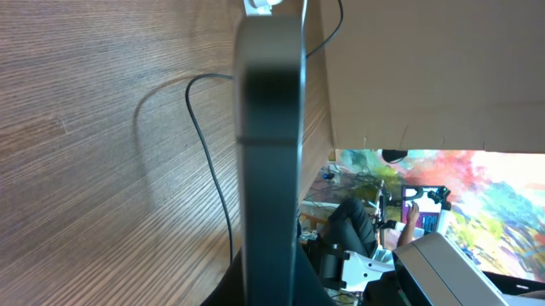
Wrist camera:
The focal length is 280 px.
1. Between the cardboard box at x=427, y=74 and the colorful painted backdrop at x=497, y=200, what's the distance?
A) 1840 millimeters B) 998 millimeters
A
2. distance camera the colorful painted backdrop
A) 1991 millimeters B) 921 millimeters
A
